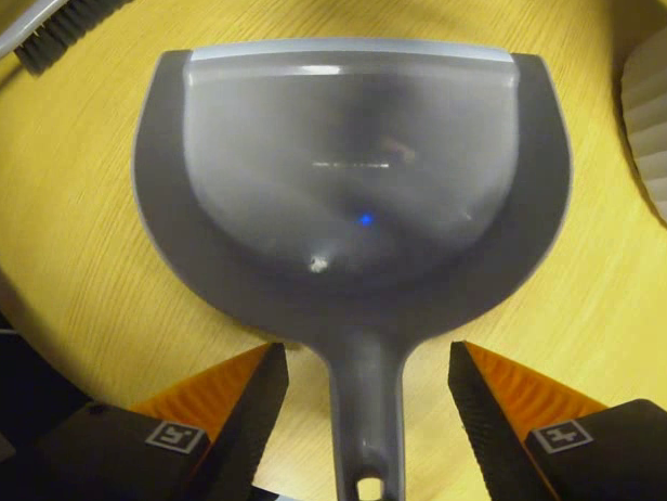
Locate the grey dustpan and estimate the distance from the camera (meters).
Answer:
(353, 162), 0.156 meters

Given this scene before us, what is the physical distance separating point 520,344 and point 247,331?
0.503 ft

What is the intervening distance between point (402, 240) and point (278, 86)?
0.10 metres

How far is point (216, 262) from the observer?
15.1 cm

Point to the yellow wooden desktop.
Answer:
(48, 218)

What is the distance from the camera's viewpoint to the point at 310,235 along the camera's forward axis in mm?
161

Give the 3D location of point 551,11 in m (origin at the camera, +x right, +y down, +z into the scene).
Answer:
(0.161, -0.197, 0.159)

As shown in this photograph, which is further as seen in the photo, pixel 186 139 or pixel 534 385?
pixel 186 139

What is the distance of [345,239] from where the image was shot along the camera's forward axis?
0.16 metres

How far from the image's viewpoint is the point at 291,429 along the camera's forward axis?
17.9 centimetres

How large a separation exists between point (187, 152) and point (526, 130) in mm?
170

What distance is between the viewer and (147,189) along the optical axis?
136 millimetres

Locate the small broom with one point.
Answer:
(38, 27)

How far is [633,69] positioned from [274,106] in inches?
9.52

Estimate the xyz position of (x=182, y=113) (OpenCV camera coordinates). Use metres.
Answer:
(-0.078, -0.075, 0.150)

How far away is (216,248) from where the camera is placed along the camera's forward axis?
155 millimetres

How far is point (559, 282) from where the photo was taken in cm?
17.3

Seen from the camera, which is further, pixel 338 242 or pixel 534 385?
pixel 338 242

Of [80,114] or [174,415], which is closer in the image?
[174,415]

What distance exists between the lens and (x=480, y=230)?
0.15m
